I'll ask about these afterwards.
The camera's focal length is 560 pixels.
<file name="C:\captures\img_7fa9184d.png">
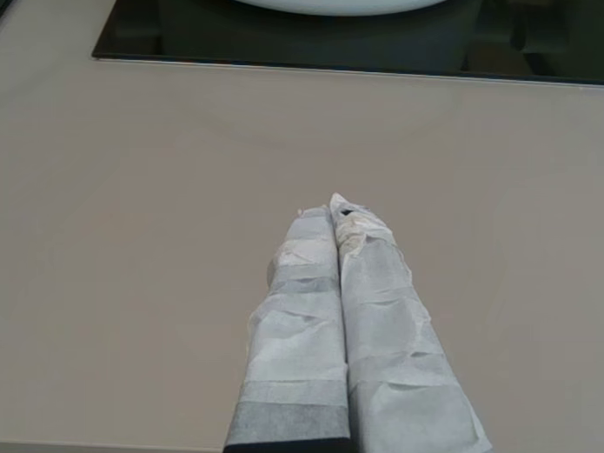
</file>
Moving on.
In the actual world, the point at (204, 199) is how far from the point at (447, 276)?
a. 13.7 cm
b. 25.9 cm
a. 13.7 cm

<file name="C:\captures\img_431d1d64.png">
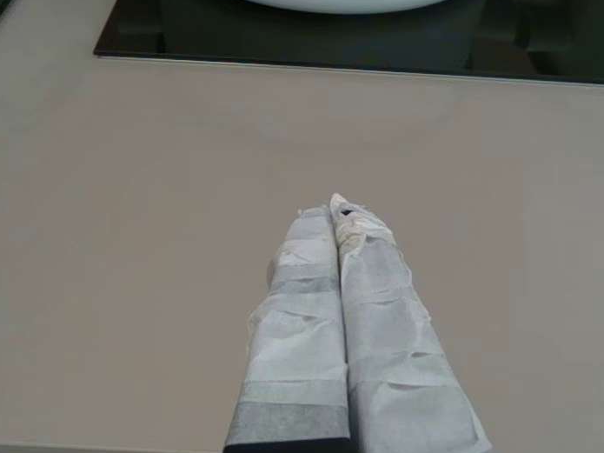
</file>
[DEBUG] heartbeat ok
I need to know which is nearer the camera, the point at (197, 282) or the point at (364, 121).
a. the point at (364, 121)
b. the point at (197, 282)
b. the point at (197, 282)

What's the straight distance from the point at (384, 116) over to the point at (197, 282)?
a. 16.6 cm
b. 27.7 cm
a. 16.6 cm

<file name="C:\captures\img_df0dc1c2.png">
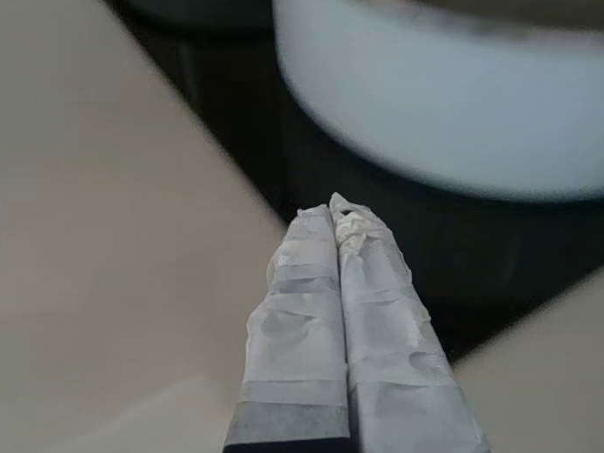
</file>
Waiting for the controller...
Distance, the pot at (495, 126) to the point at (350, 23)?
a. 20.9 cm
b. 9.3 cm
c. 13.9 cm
b. 9.3 cm

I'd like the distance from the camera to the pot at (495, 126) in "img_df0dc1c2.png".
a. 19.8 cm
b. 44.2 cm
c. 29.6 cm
c. 29.6 cm

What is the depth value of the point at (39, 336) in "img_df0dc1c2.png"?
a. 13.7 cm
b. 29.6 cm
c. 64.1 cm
b. 29.6 cm

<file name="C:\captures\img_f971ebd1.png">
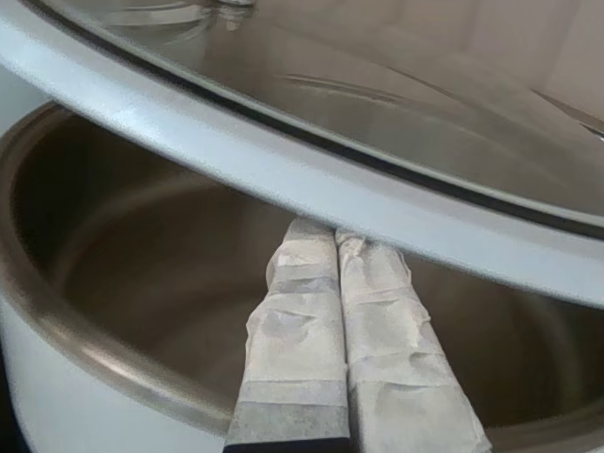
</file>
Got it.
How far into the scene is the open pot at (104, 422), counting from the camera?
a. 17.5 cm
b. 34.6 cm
a. 17.5 cm

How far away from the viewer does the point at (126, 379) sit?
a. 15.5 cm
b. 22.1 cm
a. 15.5 cm

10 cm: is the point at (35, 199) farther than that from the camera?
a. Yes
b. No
a. Yes

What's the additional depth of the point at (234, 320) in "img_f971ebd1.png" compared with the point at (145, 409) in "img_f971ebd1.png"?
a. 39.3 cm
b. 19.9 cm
b. 19.9 cm

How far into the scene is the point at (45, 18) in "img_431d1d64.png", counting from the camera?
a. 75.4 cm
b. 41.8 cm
b. 41.8 cm

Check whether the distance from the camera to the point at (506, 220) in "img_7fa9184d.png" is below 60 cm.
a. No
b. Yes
b. Yes

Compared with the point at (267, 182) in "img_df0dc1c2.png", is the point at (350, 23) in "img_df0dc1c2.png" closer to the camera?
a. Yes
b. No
a. Yes

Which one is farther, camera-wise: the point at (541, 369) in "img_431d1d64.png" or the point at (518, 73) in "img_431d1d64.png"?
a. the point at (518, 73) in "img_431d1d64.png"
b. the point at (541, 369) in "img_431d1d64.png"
a. the point at (518, 73) in "img_431d1d64.png"

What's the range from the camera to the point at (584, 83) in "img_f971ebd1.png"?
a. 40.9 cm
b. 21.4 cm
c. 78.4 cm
a. 40.9 cm

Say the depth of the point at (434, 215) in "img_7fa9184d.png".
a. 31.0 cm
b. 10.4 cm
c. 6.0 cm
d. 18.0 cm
a. 31.0 cm

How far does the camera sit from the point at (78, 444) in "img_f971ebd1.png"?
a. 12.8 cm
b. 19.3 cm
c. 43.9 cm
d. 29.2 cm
b. 19.3 cm

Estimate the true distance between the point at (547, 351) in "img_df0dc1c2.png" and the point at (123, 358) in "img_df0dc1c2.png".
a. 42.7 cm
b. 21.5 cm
b. 21.5 cm

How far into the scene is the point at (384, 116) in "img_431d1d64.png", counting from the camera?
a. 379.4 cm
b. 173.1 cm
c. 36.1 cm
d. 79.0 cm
c. 36.1 cm

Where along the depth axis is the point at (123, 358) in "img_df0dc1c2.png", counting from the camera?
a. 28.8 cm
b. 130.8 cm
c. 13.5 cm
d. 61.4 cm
a. 28.8 cm

